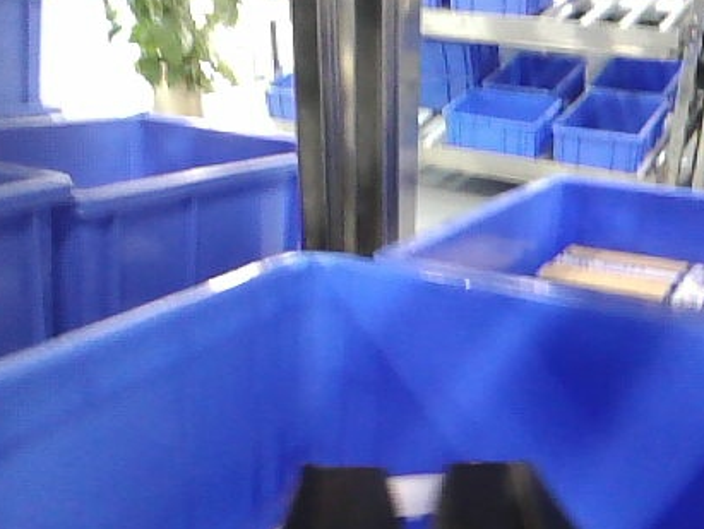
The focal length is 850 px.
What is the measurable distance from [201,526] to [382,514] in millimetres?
399

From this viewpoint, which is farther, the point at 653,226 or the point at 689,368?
the point at 653,226

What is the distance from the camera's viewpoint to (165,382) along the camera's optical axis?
419 millimetres

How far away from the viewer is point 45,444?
14.14 inches

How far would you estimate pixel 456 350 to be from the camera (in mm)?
503

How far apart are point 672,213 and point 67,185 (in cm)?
58.3

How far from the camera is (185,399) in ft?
1.435

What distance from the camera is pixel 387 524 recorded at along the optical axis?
9.8 centimetres

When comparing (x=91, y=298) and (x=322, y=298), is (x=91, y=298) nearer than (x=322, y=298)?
No

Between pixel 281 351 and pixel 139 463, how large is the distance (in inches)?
4.89

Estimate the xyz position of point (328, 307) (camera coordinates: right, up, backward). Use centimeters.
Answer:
(-1.5, -2.7, -53.2)

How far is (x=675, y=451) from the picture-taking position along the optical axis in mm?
449

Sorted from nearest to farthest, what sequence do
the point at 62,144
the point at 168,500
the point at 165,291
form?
1. the point at 168,500
2. the point at 165,291
3. the point at 62,144

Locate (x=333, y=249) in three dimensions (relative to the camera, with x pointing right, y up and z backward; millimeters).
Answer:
(-19, 15, -871)

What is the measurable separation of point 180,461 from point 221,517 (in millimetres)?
65

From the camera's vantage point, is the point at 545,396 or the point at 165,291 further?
the point at 165,291

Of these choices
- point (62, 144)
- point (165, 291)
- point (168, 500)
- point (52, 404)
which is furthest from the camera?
point (62, 144)

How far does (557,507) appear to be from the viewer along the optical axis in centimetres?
10.2

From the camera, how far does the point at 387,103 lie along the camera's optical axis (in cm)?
82.0

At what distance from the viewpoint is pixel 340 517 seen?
99 mm

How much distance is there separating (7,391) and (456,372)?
258mm

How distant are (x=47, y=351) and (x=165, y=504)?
12.1 centimetres

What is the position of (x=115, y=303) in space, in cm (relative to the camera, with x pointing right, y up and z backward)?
(-18.9, -3.2, -70.1)
